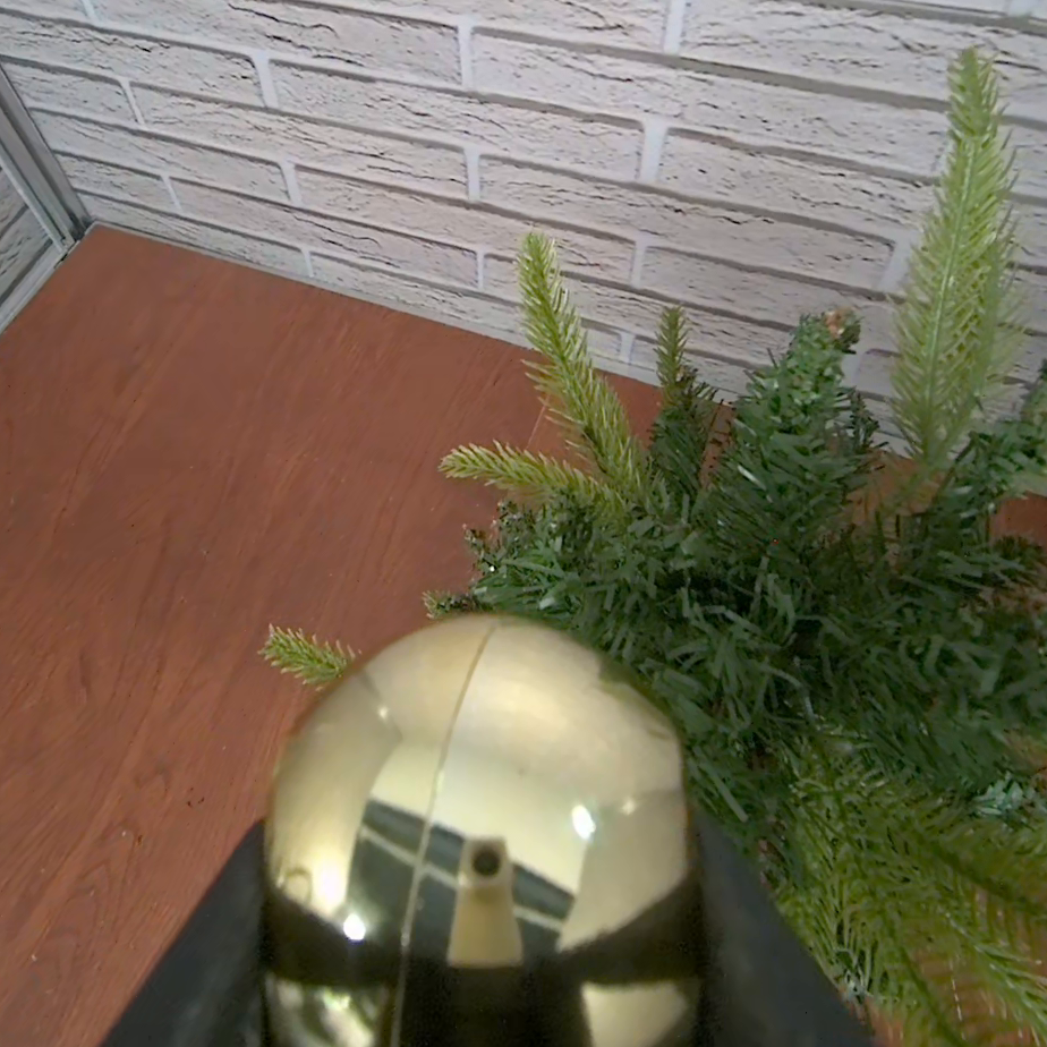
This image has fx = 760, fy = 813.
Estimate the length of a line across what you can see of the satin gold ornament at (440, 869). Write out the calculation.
True size ≈ 4.4 cm
Edges: (265, 869), (697, 869)
Size in the image = 697 - 265 = 432 px
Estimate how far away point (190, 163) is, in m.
0.671
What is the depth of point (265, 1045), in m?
0.081
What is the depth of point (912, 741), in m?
0.182
